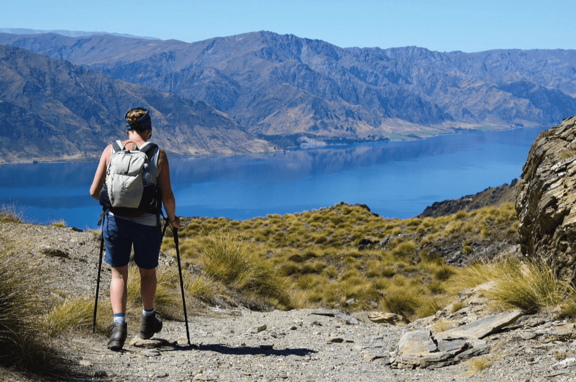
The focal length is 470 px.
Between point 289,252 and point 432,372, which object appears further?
point 289,252

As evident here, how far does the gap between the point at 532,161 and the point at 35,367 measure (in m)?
7.36

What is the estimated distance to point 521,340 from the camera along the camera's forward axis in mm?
4598

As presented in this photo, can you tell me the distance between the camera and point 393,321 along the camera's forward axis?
30.3ft

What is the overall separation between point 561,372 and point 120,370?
367 centimetres

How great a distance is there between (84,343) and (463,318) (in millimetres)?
4551

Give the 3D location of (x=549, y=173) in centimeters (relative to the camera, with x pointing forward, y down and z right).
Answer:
(648, -24, 358)

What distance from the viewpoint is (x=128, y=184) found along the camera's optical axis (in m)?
4.41

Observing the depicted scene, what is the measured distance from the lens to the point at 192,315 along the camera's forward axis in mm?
7051

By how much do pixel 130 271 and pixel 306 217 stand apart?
1947cm

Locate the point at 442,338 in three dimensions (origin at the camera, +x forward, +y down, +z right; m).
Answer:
(5.27, 1.64, 1.72)

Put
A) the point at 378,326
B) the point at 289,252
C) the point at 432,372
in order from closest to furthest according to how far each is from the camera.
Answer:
the point at 432,372
the point at 378,326
the point at 289,252

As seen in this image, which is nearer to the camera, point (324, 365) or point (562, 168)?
point (324, 365)

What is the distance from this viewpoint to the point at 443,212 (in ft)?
138

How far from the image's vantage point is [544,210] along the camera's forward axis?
6.20 m

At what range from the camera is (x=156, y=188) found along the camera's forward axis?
4.67 m

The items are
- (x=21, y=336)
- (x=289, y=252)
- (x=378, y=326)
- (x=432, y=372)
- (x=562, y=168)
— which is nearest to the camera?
(x=21, y=336)

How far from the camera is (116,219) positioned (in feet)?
15.0

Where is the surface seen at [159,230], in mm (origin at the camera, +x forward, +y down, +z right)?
(4758, 402, -1296)

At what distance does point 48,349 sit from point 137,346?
111cm

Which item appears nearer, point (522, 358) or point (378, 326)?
point (522, 358)

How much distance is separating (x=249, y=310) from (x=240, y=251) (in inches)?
69.8

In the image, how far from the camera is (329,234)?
22.4 meters
